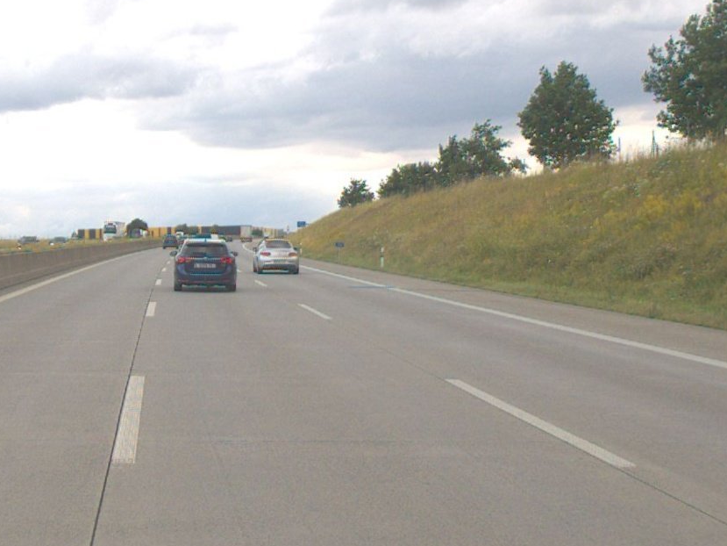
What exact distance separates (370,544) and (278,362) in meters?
10.1

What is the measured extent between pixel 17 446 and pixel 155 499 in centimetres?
232

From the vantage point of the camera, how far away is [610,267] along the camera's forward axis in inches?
1823

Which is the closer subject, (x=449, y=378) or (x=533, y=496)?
(x=533, y=496)

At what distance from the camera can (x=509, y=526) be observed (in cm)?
776

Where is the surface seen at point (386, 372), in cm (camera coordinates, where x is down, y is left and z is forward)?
(107, -25, 1608)

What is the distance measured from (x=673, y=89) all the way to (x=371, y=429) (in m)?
62.8

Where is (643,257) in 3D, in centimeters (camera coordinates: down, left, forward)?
(-45, -836, 4378)

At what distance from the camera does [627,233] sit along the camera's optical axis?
163ft

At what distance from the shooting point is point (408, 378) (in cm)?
1570

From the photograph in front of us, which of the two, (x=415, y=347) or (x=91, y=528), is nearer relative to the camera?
(x=91, y=528)

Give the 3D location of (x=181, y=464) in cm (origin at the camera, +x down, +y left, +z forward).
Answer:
(123, 122, 944)

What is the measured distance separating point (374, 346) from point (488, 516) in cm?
1225

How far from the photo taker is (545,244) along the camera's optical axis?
56.3m

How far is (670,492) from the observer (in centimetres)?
885

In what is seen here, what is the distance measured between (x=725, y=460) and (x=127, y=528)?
4687 mm

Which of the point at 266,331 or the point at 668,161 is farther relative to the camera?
the point at 668,161

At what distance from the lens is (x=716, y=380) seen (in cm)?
1602

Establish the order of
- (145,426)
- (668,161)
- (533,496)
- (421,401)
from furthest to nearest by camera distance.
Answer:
(668,161) > (421,401) > (145,426) > (533,496)

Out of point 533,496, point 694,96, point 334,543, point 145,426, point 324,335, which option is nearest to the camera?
point 334,543

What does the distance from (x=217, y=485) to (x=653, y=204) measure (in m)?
45.2

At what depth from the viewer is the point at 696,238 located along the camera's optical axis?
4330 cm

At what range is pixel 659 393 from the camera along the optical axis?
14.5m
